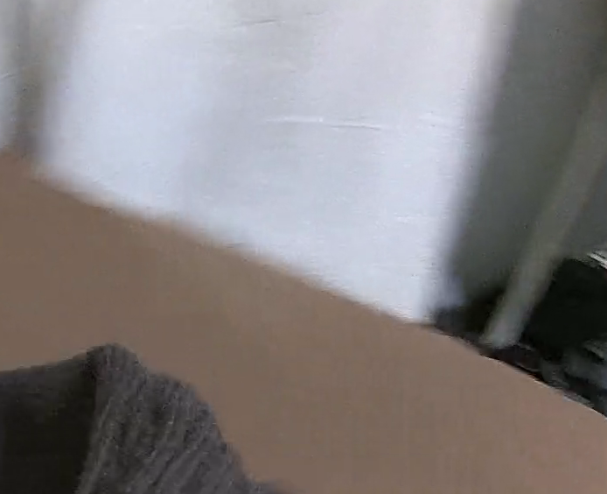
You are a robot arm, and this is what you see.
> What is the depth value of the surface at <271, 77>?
~63.6 centimeters
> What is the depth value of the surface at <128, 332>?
~37.3 centimeters
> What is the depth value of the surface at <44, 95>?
~62.9 centimeters
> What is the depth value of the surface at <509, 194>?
~77.7 centimeters
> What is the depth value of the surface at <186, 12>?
~61.5 centimeters
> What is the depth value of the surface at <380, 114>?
~64.5 centimeters
